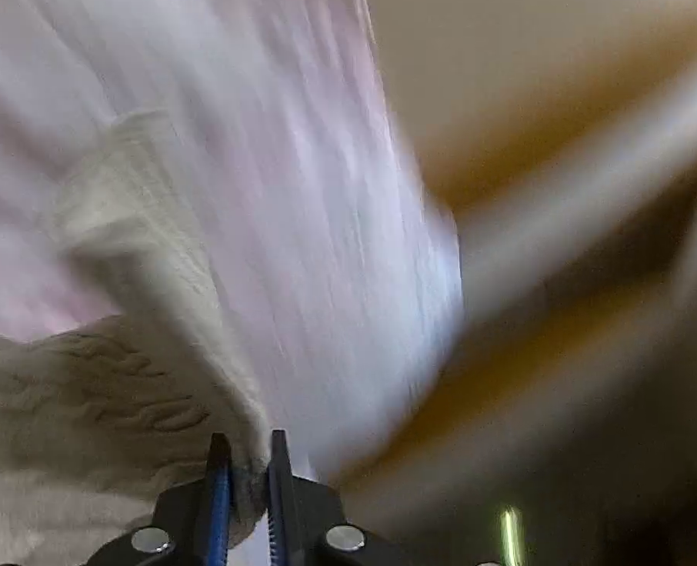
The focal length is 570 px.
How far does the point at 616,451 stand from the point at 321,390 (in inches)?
113.58

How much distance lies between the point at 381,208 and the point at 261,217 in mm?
126

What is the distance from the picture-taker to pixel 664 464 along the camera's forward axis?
284.1 centimetres

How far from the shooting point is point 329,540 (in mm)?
75

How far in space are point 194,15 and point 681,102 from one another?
32.72 inches

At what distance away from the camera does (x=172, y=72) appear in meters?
0.355

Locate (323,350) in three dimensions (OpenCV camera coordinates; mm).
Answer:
(-21, 57, 470)

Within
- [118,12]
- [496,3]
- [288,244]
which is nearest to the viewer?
[118,12]

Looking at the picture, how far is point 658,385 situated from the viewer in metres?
2.553

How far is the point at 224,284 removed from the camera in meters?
0.407

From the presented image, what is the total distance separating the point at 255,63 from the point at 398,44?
0.248 metres

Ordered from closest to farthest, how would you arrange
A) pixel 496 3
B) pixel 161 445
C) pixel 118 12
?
pixel 161 445, pixel 118 12, pixel 496 3

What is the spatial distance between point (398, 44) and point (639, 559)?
149.85 inches

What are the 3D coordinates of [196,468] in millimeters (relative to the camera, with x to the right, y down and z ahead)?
(-35, 44, 122)

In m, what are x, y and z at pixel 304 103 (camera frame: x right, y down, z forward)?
(-0.034, -0.156, 0.463)

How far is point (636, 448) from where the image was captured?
9.069 feet

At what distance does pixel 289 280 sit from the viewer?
441mm

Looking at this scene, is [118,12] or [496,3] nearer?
[118,12]

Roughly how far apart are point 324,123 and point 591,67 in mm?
472

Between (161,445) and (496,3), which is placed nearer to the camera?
(161,445)

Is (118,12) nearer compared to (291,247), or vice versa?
(118,12)

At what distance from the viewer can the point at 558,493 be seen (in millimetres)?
2817

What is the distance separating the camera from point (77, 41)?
0.293 metres
